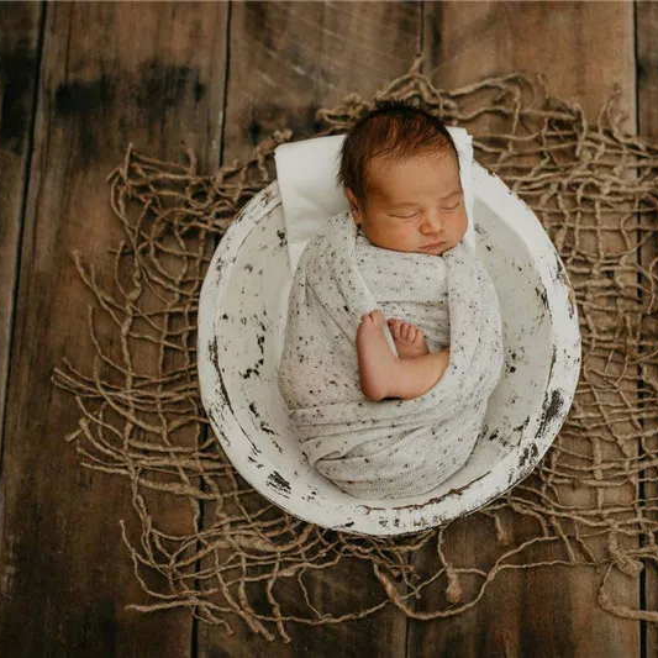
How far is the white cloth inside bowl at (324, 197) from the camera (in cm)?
99.9
